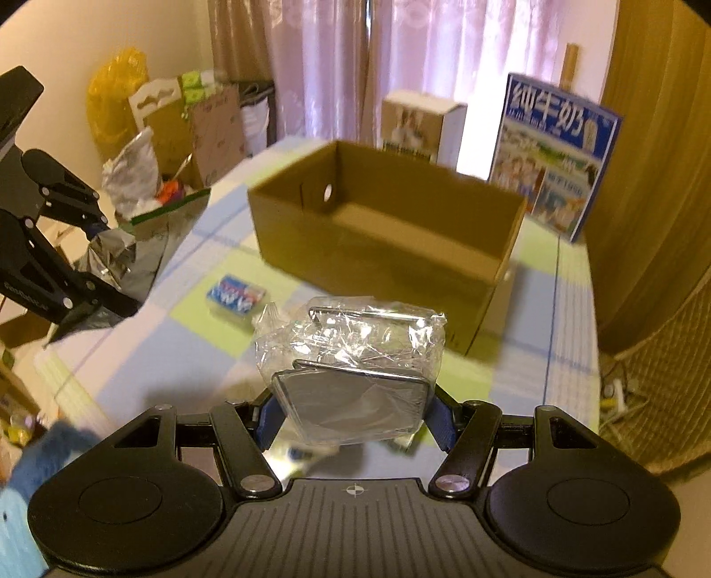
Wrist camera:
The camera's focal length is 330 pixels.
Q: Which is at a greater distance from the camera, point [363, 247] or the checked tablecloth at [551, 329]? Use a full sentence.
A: Between point [363, 247] and the checked tablecloth at [551, 329], the greater distance from the camera belongs to the checked tablecloth at [551, 329].
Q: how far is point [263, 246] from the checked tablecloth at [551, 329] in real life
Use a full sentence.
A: As the crow flies, the checked tablecloth at [551, 329] to point [263, 246] is 44.2 centimeters.
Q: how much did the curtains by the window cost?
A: i can't tell what the curtains cost from a photo.
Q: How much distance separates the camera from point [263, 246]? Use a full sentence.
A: Relative to the camera, point [263, 246] sits at a depth of 47.2 centimeters.
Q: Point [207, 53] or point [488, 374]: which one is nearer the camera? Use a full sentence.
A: Checking point [207, 53] against point [488, 374], the one with less depth is point [488, 374].
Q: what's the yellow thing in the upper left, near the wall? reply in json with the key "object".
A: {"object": "plastic bag"}
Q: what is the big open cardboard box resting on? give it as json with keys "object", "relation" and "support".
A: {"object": "big open cardboard box", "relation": "on", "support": "table"}
